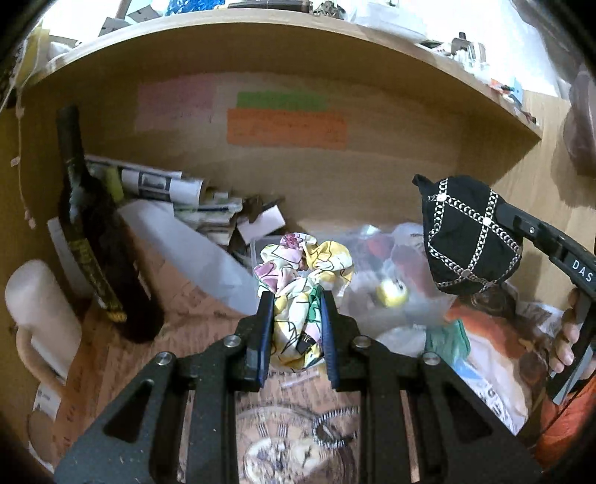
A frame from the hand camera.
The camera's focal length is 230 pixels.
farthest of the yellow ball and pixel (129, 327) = The yellow ball.
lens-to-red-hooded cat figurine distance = Not visible.
